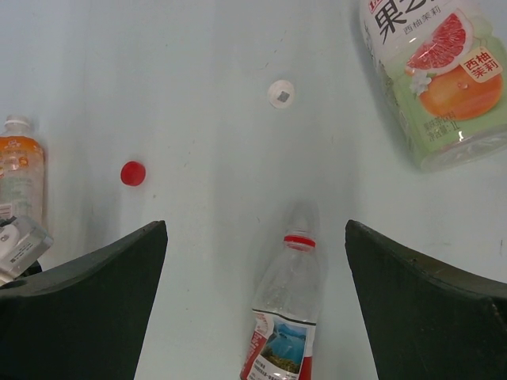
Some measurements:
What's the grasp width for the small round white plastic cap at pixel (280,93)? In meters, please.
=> About 0.032 m
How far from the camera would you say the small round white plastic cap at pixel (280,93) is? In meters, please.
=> About 0.358 m
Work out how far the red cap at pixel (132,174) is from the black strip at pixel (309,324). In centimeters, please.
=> About 28.4 cm
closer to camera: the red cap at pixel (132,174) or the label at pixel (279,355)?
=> The label
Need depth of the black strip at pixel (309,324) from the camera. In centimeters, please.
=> About 25.3 cm
